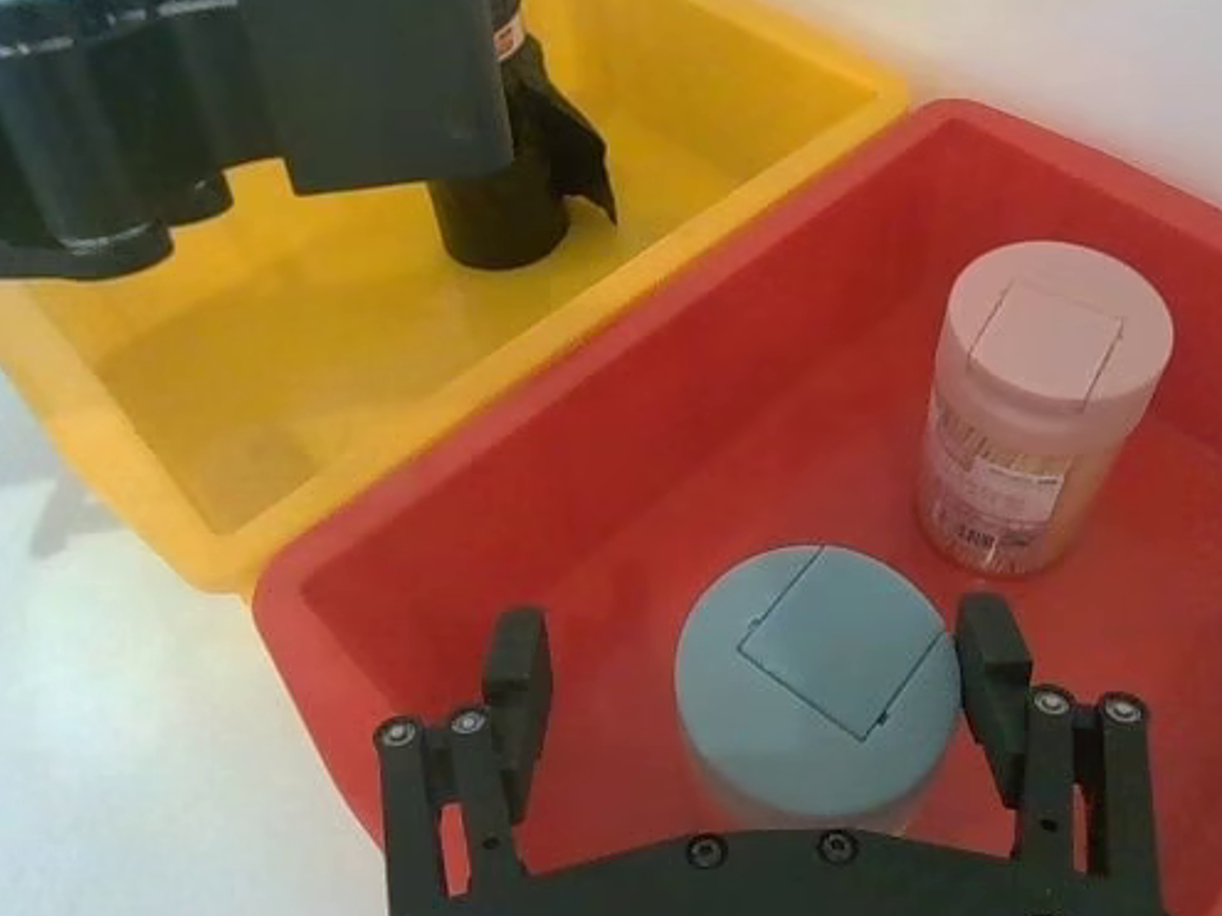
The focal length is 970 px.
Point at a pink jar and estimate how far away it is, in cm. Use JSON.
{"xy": [1043, 403], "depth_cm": 20.6}
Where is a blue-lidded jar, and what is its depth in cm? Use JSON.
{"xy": [813, 665], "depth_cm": 15.9}
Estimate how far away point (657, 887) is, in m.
0.108
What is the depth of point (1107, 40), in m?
0.273
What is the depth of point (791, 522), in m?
0.277
